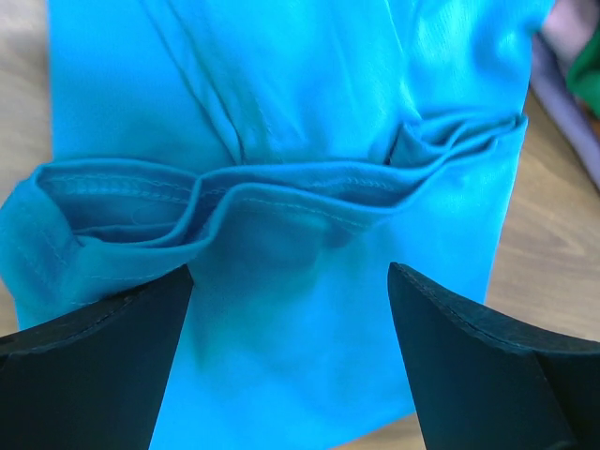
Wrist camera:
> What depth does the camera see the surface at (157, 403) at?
11.6 cm
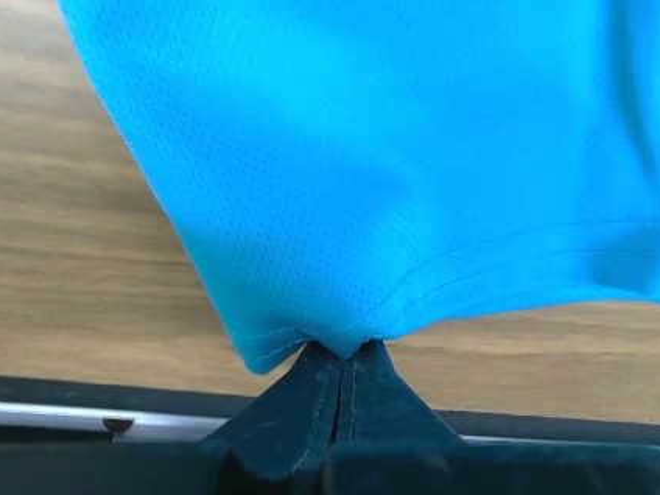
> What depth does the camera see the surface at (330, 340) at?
12.7 cm
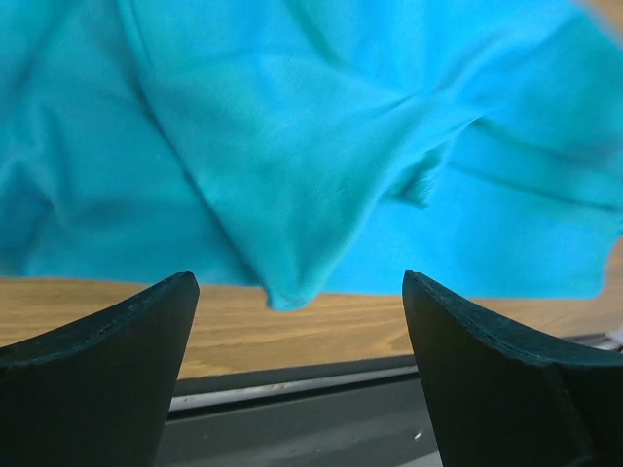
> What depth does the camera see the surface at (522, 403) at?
6.8 cm
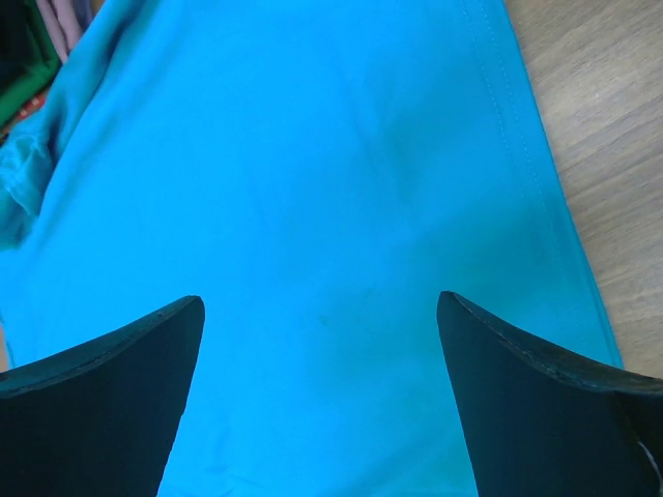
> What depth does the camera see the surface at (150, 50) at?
29.0 cm
